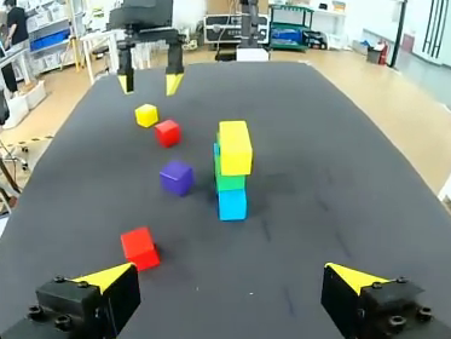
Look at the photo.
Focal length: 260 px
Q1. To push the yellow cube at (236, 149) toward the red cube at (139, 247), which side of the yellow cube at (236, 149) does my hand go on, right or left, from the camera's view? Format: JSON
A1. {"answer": "right"}

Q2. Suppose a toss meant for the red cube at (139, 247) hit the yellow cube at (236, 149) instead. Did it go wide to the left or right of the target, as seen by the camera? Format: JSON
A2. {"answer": "right"}

